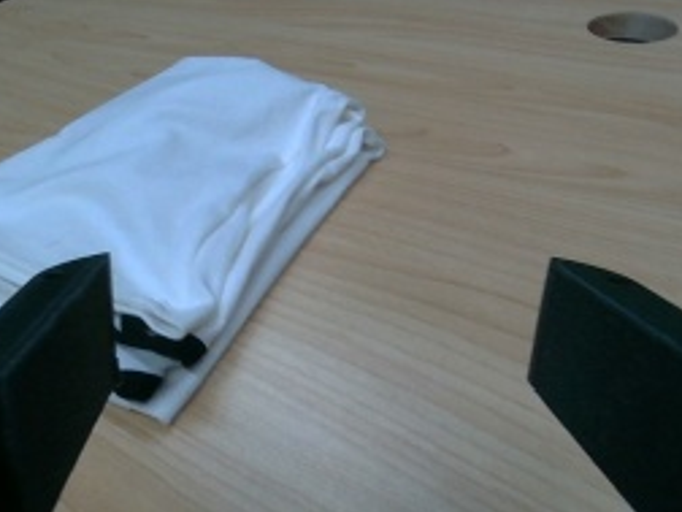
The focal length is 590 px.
Is the distance from the camera to pixel (315, 98) smaller than the distance from the camera to pixel (504, 36)? Reply YES or NO.
Answer:
YES.
Please compute the straight-line distance between pixel (583, 101) and pixel (312, 31).
Answer:
19.8 cm.
How far back from the lens is pixel (44, 478)?
Answer:
6.8 cm.
Camera-to-pixel (583, 101) range?
Answer:
32.5 cm.
If you stretched a string from pixel (466, 364) straight to pixel (399, 158), how long would it be?
Answer:
12.7 cm.
What's the 3D distance pixel (44, 478) to pixel (315, 98)?
Answer:
24.9 cm.
